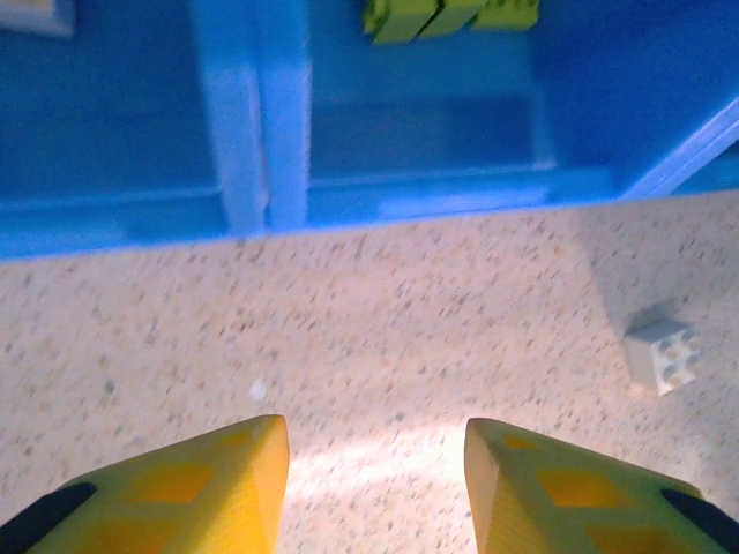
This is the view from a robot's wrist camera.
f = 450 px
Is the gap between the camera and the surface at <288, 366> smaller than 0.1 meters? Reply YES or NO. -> NO.
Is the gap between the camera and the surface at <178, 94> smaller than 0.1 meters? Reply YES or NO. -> NO.
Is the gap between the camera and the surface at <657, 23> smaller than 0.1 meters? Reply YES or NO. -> NO.
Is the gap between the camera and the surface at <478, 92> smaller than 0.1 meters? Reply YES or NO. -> NO.
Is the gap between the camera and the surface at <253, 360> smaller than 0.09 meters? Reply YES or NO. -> NO.
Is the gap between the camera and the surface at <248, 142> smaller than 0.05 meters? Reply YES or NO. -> NO.
